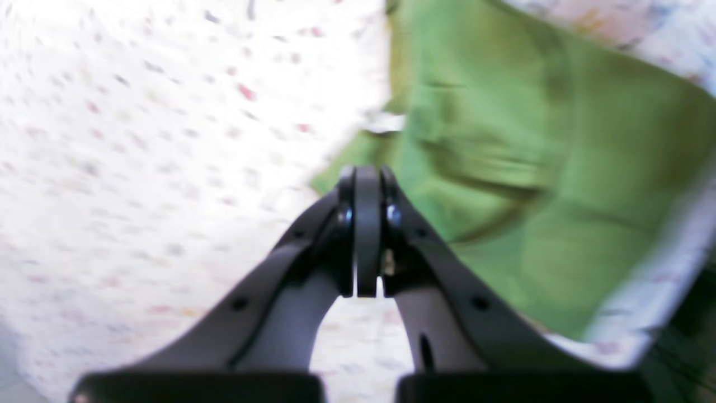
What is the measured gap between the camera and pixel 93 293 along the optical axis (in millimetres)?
310

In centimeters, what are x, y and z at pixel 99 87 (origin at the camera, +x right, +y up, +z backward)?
(-22.9, 10.2, -26.0)

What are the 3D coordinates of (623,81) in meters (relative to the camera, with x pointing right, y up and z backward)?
(0.164, 0.078, -0.190)

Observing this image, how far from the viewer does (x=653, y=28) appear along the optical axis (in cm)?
18.2

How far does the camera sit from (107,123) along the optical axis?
10.45 inches

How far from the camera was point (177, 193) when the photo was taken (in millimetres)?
266

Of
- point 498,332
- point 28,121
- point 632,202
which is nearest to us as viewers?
point 498,332

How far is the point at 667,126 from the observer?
0.188 metres

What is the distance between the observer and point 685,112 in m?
0.184

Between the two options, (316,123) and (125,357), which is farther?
(125,357)

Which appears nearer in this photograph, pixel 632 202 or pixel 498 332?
pixel 498 332

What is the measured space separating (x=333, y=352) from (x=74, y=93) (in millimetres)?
326

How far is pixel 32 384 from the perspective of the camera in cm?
36.8

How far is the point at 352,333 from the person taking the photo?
10.29 inches

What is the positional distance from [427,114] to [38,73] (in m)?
0.348

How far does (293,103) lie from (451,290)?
0.207m

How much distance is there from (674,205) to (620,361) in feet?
0.389

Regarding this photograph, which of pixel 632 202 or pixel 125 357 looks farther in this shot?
pixel 125 357

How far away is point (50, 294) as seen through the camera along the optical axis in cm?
32.4

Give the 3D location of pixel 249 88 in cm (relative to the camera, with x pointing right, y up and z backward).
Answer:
(-9.0, 9.1, -23.8)

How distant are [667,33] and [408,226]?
22.3cm

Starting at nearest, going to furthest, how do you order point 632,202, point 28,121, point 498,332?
point 498,332
point 632,202
point 28,121

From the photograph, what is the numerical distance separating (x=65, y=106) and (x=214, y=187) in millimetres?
161
